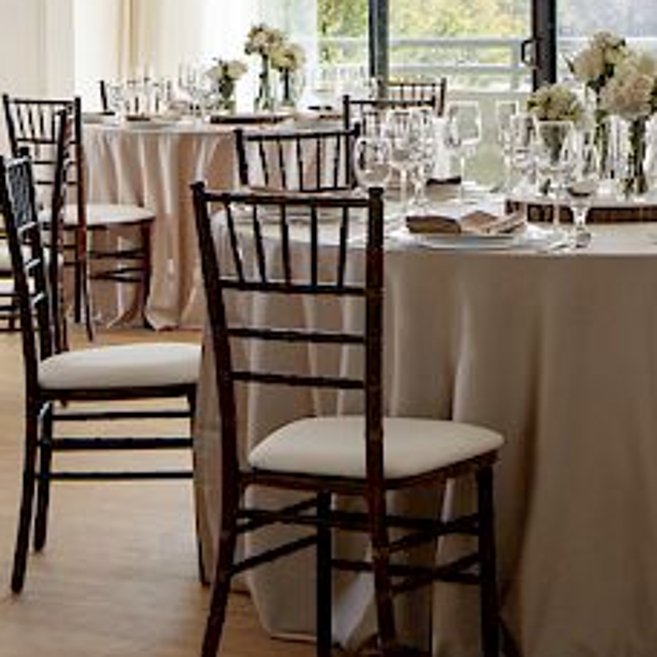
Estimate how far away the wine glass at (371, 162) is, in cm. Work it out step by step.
Endpoints: (371, 136), (371, 187)
Physical span ≈ 13.3 cm
Span in pixels = 187 - 136 = 51 px
Focal length ≈ 2030 px
Depth = focal length × physical span / span in pixels = 2030 × 13.3 / 51 = 529.4 cm
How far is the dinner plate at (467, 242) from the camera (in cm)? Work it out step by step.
Endpoints: (407, 243), (528, 244)
Physical span ≈ 27.1 cm
Span in pixels = √((528 - 407)² + (244 - 243)²) = 121 px
Depth = focal length × physical span / span in pixels = 2030 × 27.1 / 121 = 454.7 cm
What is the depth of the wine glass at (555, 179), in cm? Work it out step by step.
Endpoints: (550, 120), (559, 228)
Physical span ≈ 27.0 cm
Span in pixels = √((559 - 550)² + (228 - 120)²) = 108 px
Depth = focal length × physical span / span in pixels = 2030 × 27.0 / 108 = 507.5 cm
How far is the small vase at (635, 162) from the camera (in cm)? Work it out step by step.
Endpoints: (637, 118), (636, 196)
Physical span ≈ 21.0 cm
Span in pixels = √((637 - 636)² + (196 - 118)²) = 78 px
Depth = focal length × physical span / span in pixels = 2030 × 21.0 / 78 = 546.5 cm
